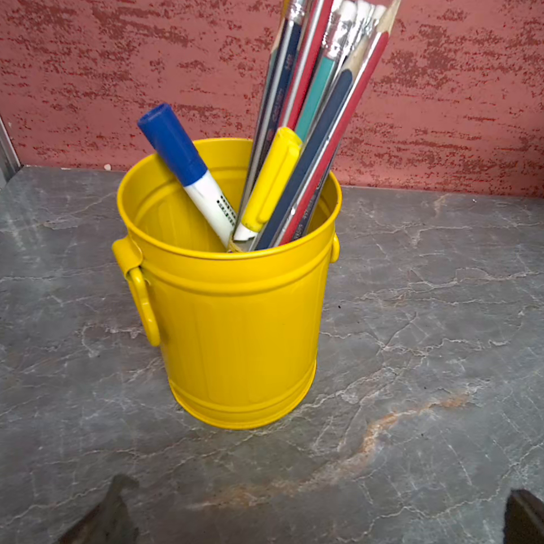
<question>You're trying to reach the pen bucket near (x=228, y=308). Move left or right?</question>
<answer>left</answer>
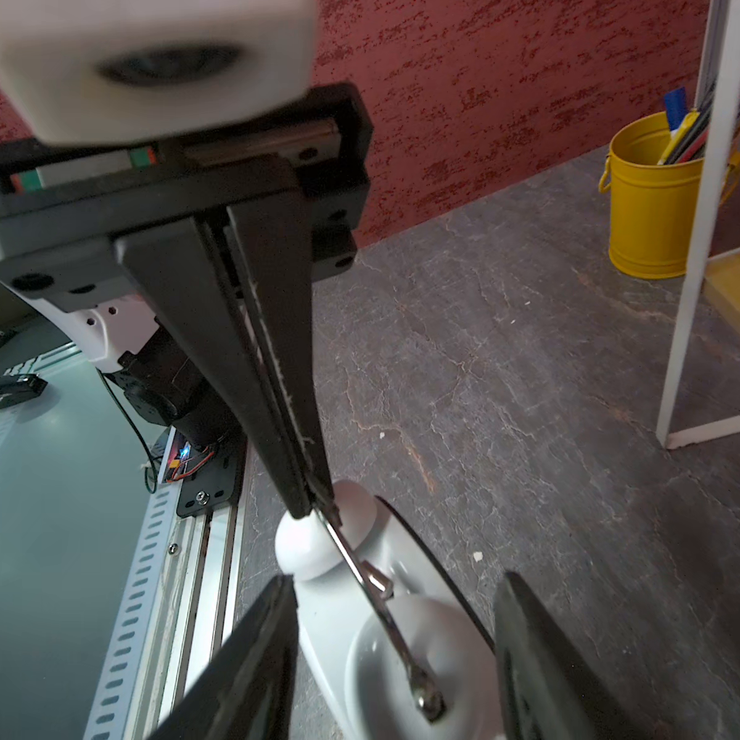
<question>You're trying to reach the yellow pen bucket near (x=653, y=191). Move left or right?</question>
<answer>right</answer>
